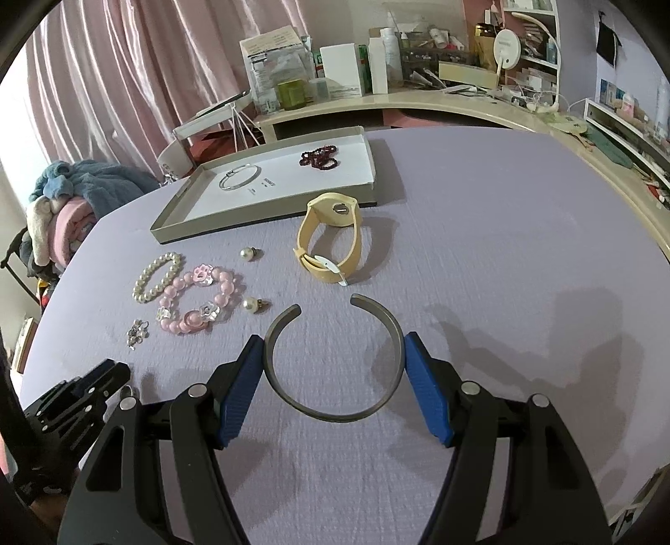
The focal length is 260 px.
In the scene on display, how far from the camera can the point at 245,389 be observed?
8.7 centimetres

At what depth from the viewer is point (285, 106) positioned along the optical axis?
653 mm

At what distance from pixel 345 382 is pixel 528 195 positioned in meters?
0.284

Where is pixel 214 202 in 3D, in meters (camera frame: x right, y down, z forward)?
(-0.174, -0.102, 0.337)

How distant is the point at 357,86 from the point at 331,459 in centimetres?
85.4

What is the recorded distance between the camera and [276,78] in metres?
0.604

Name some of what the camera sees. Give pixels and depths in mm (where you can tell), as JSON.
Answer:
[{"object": "thin silver bangle", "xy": [238, 175]}, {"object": "yellow watch", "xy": [332, 243], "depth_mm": 232}, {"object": "dark red bead string", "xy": [321, 157]}, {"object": "shallow grey cardboard tray", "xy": [180, 227], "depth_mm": 273}, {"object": "dark open metal cuff bangle", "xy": [332, 356]}]

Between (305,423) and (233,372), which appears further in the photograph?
(305,423)

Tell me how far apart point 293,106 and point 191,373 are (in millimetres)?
745

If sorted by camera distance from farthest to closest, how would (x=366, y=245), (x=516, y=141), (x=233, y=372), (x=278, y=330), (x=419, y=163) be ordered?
1. (x=516, y=141)
2. (x=419, y=163)
3. (x=366, y=245)
4. (x=278, y=330)
5. (x=233, y=372)

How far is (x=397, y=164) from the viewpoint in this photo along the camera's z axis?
0.308 meters

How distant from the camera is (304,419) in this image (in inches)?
5.47

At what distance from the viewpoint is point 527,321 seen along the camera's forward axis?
5.81 inches

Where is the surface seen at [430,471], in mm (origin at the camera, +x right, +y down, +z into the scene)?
(53, 111, 105)

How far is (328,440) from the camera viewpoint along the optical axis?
0.422 feet

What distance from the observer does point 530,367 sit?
12.7 cm

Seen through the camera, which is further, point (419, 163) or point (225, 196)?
point (225, 196)

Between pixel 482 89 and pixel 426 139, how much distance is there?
606 mm
